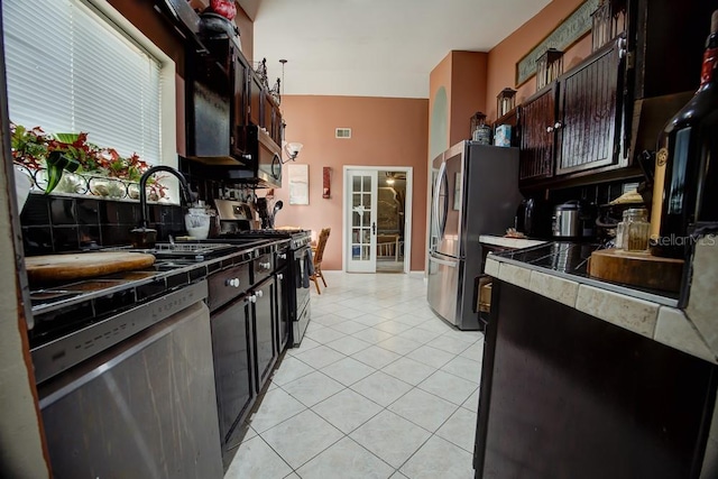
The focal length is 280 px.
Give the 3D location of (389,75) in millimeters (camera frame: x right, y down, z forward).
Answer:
(513, -2724, 4656)

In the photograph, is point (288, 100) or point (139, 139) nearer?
point (139, 139)

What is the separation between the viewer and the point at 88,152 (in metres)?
1.24

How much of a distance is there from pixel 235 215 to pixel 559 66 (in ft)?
10.2

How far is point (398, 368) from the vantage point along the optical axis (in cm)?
204

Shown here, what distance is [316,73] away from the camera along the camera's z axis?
4.62m

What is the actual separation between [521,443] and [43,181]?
73.3 inches

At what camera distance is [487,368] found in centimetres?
98

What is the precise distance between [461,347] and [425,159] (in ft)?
13.0

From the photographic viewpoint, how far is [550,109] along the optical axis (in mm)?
2213

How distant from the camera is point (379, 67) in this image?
4.42 metres

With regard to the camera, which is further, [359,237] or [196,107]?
[359,237]

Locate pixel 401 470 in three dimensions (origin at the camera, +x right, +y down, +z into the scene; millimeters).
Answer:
(182, 1000, 1212)

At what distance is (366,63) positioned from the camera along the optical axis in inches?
169

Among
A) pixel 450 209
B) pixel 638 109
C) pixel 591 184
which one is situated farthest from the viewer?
pixel 450 209

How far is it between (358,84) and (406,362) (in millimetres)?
4664

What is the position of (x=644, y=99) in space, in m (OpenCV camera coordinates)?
(1.45, -0.71, 1.43)

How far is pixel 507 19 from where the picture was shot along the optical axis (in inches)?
123

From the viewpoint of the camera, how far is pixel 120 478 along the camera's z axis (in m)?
0.56

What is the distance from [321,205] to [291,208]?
59 centimetres

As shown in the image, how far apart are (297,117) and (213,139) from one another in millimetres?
3773

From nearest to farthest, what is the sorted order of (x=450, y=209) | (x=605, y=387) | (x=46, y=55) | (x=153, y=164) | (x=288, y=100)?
(x=605, y=387) < (x=46, y=55) < (x=153, y=164) < (x=450, y=209) < (x=288, y=100)

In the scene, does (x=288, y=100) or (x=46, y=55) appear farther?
(x=288, y=100)
